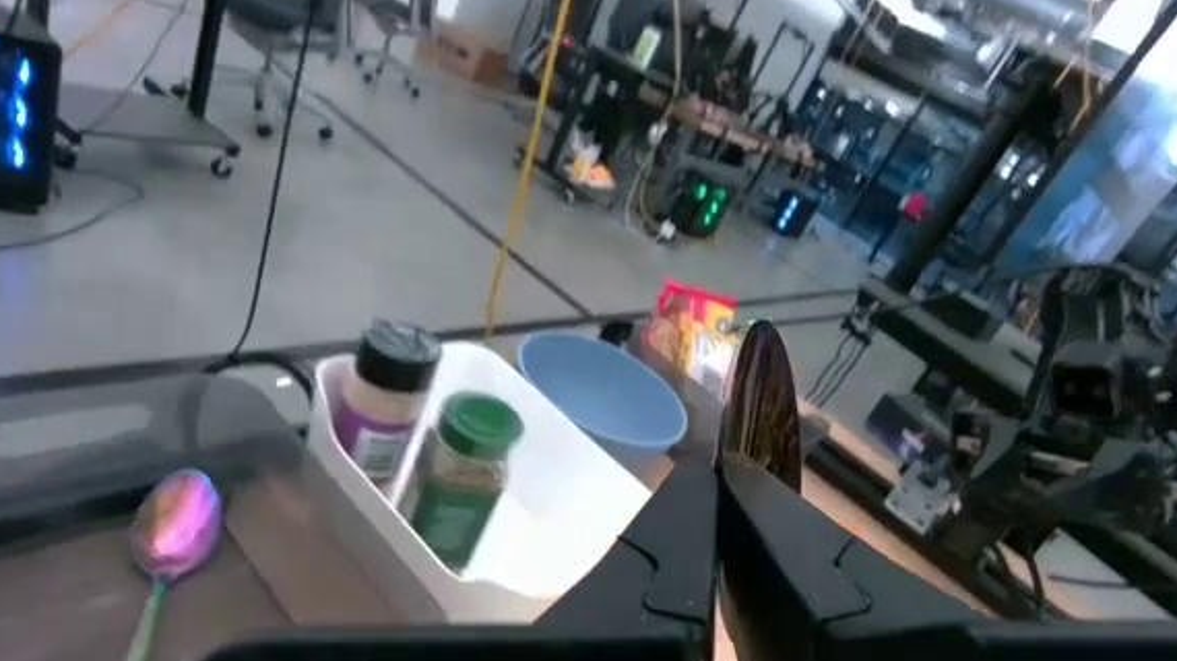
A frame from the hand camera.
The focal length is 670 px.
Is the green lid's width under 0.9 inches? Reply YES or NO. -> NO
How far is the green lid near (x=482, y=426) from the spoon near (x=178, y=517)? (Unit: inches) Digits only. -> 6
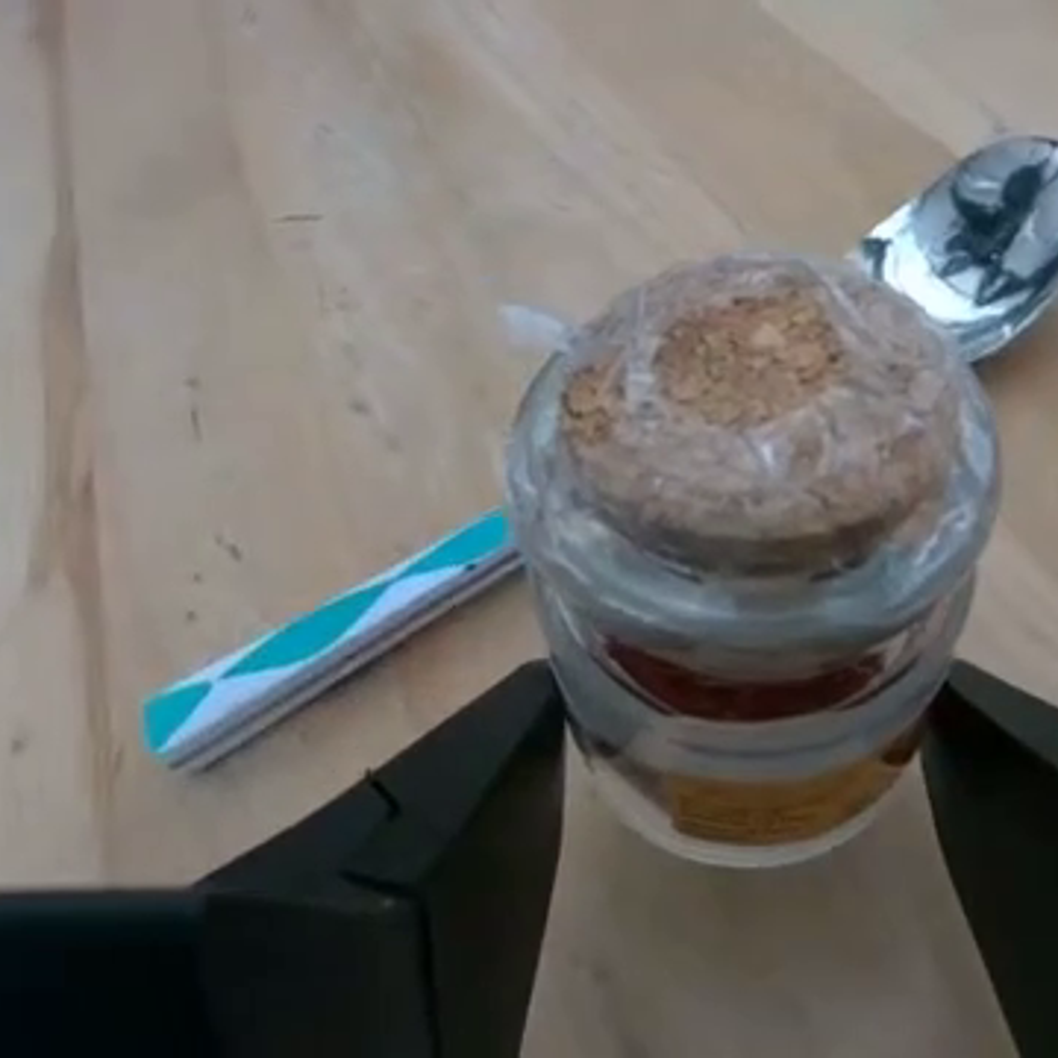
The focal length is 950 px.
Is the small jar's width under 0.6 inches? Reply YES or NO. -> NO
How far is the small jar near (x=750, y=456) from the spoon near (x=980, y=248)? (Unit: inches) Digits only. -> 4
